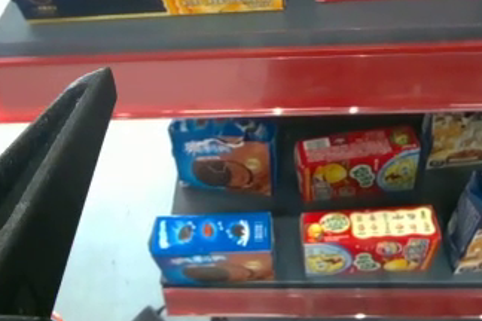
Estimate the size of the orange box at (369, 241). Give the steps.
True span ≈ 14.0 cm
Edge pixels: (304, 245), (439, 237)
Apparent span = √((439 - 304)² + (245 - 237)²) = 135 px
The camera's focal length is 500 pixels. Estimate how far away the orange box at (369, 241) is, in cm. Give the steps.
Distance from the camera = focal length · true span / apparent span = 500 · 14.0 / 135 = 51.9 cm
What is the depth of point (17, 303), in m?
0.079
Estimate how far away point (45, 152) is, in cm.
9.9
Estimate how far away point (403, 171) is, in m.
0.571
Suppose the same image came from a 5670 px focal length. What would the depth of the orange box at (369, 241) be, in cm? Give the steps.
Distance from the camera = focal length · true span / apparent span = 5670 · 14.0 / 135 = 588.0 cm
